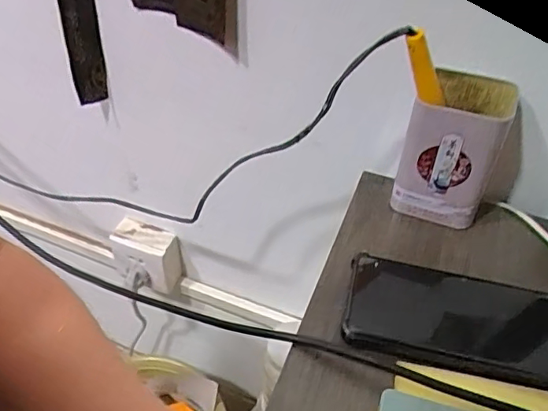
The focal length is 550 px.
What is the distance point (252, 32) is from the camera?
0.479m

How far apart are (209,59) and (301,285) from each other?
0.313 metres

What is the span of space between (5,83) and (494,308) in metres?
0.642

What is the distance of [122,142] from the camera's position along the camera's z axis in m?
0.677

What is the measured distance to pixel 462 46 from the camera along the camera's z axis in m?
0.496

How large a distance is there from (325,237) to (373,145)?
0.453ft

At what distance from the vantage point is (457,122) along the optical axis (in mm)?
405

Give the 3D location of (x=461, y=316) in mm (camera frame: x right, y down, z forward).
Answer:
(217, 129, 634)

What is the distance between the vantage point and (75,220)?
81.9 cm

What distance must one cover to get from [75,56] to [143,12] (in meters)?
0.097

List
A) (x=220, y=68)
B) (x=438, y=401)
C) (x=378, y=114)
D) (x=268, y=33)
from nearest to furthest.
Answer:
(x=438, y=401) < (x=268, y=33) < (x=378, y=114) < (x=220, y=68)

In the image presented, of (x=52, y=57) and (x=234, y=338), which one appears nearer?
(x=52, y=57)

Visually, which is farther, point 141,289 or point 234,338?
point 234,338

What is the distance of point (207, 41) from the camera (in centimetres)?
53.1

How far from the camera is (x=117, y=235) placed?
751 millimetres

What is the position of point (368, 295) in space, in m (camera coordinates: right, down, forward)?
(0.101, 0.096, 0.588)

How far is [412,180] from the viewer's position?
458 mm

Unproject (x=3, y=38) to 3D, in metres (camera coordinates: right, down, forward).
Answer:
(-0.317, -0.195, 0.643)

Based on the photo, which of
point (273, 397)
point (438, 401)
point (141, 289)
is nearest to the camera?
point (438, 401)

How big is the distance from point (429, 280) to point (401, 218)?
0.092 meters

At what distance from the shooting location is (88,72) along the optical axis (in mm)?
585

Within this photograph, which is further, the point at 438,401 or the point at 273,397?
the point at 273,397

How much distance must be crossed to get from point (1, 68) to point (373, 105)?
47.2 centimetres
